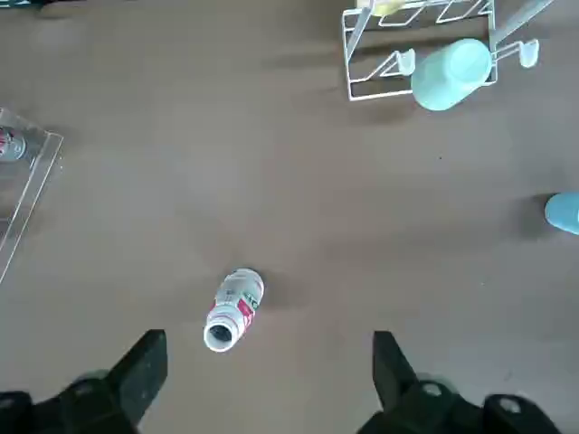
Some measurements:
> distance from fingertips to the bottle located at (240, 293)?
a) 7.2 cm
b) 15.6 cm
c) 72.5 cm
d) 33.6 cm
d
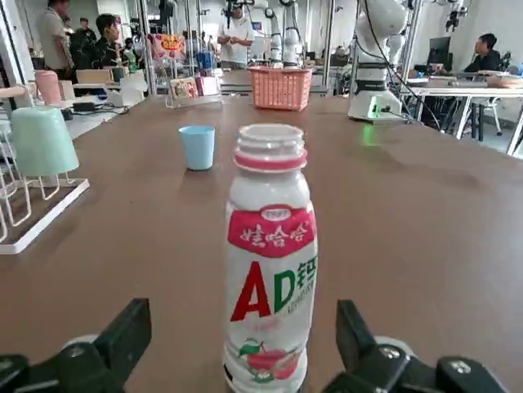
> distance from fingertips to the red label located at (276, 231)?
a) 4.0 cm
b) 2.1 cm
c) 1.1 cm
a
